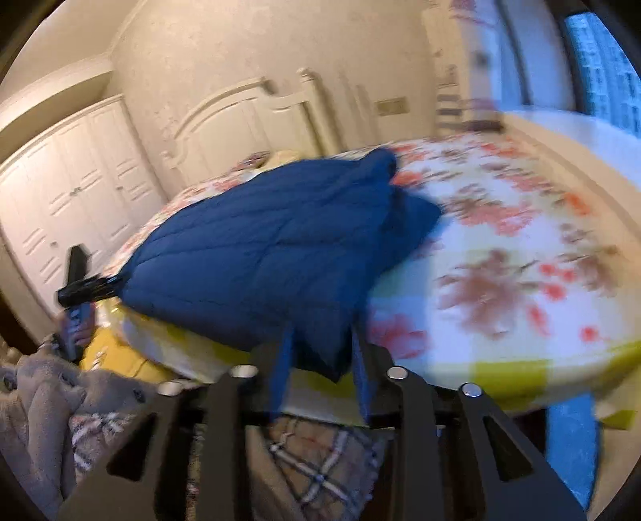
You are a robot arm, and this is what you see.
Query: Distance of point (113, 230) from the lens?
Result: About 171.3 centimeters from the camera.
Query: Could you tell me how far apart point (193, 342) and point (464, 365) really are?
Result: Somewhere around 25.9 centimeters.
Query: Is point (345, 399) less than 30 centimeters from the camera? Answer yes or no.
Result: Yes.
